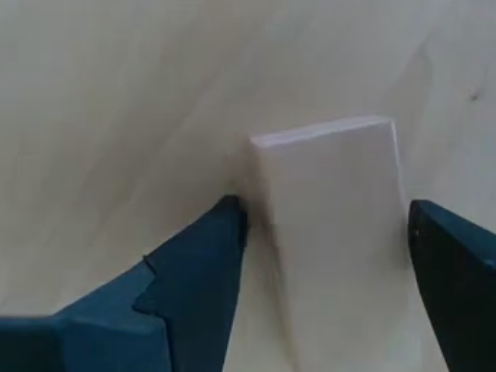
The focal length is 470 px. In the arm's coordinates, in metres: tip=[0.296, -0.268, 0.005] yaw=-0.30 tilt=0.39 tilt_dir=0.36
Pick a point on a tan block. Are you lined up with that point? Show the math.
Tan block: at (331, 224)
Spot straight below the gripper: (317, 224)
Offset right in the image ≈ -0.001 m
Offset up in the image ≈ 0.002 m
Image right, in the arm's axes = (cos(yaw), sin(yaw)) = (cos(-0.30), sin(-0.30)) = (0.955, -0.296)
Image up, in the arm's axes = (-sin(yaw), cos(yaw)) = (0.296, 0.955)
Move = offset right · image right + offset up · image up = -0.001 · (0.955, -0.296) + 0.002 · (0.296, 0.955) = (0.000, 0.002) m
New position = tip + move = (0.296, -0.268) + (0.000, 0.002) = (0.296, -0.266) m
Distance to move = √(0.000² + 0.002²) = 0.002 m
Lined up (within 0.02 m)? 0.002 < 0.02, so yes
